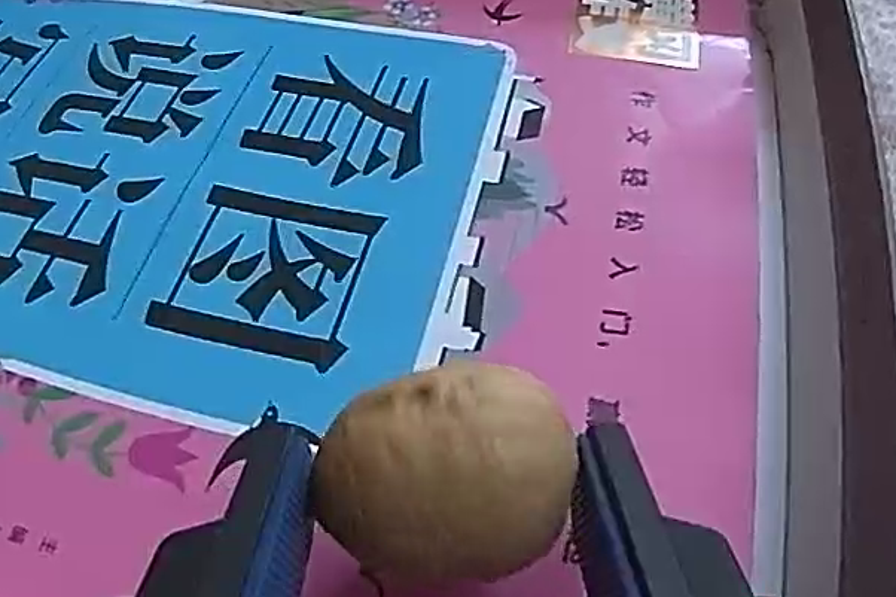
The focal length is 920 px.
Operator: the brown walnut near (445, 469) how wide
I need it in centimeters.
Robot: Maybe 3.2cm.
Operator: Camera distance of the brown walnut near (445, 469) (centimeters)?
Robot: Its depth is about 10.0cm.
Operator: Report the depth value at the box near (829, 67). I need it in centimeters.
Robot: Roughly 18.5cm.
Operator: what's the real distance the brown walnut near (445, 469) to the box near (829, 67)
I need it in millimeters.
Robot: Roughly 134mm in a straight line.
